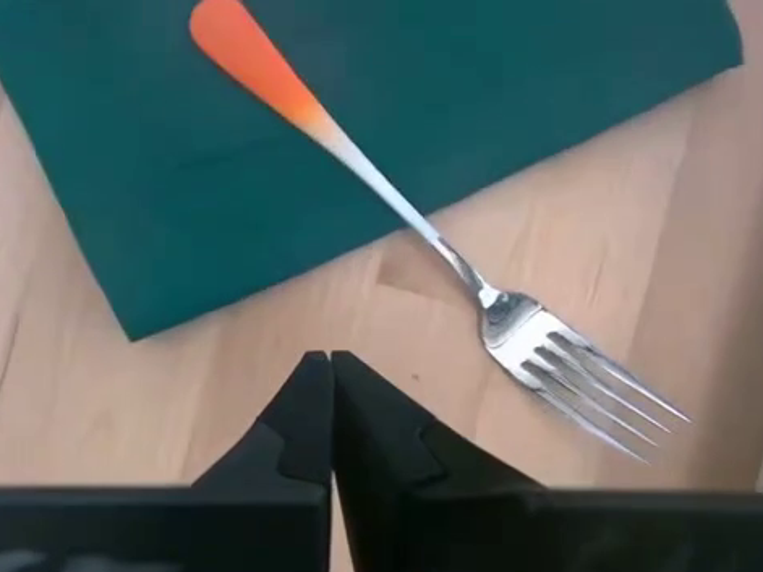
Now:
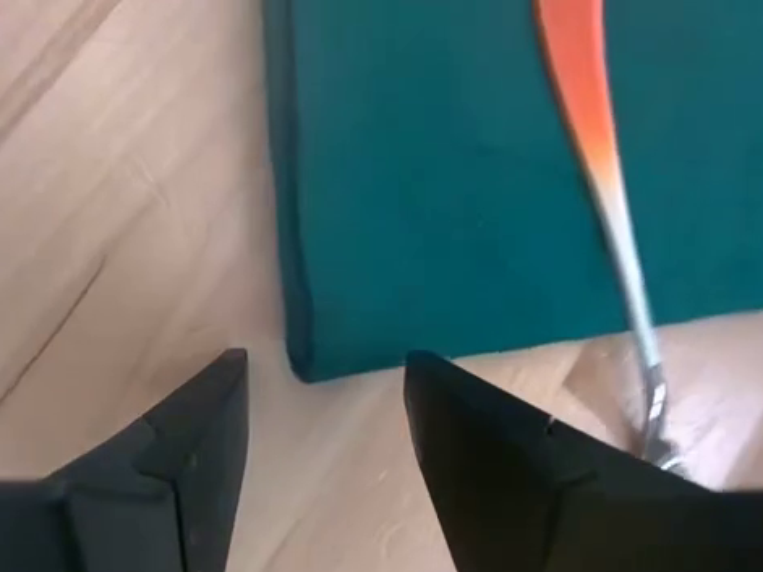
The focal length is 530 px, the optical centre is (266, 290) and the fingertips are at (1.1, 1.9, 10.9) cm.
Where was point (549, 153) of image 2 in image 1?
[267, 133]
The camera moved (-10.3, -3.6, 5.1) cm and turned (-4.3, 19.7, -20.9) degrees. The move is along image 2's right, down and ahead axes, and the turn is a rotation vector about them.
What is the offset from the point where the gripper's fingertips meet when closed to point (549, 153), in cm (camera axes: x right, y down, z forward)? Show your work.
Same point in image 1: (267, 133)
Lens distortion: small
Corrected for the turn = (267, 133) rotated by (4.3, -19.7, 20.9) degrees = (149, 59)
Parallax in x = 149 - 549 = -400 px
Pixels from centre = 149 - 266 = -117 px
Depth = (focal length · move right - pixels from centre · move ahead) / parallax = (530 · (-10.3) - (-117) · 5.1) / (-400) = (-5459 - (-596.7)) / (-400) = -4862.3 / (-400) = 12.2 cm
Right of the camera = (x - centre x) · depth / focal length = (549 - 266) · 12.2 / 530 = 6.5 cm
Down from the camera = (y - centre y) · depth / focal length = (153 - 290) · 12.2 / 530 = -3.2 cm
Offset = (right, down, depth) - fingertips = (6.5, -3.2, 12.2) - (1.1, 1.9, 10.9) = (5.4, -5.1, 1.3) cm
Would closing now pinch that exact spot? no
